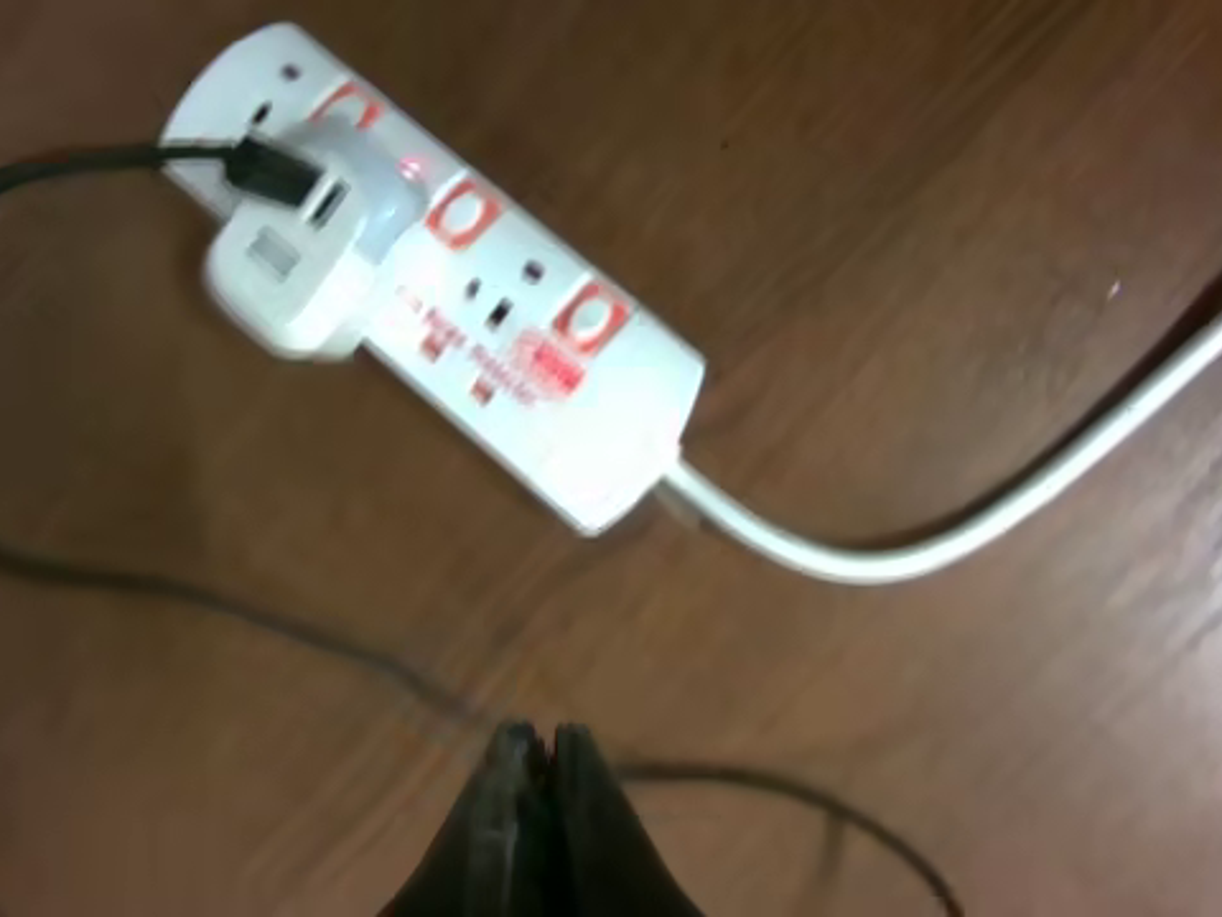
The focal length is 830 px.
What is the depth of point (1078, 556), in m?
0.265
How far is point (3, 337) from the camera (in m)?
0.337
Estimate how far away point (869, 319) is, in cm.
27.4
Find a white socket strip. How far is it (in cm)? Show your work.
Pixel: (515, 334)
Edges: (369, 349), (502, 195)
Size in the image = sqrt((502 - 369)^2 + (349 - 195)^2) = 203 px
Physical size ≈ 6.8 cm
Depth = focal length * physical size / size in the image = 830 * 6.8 / 203 = 27.8 cm
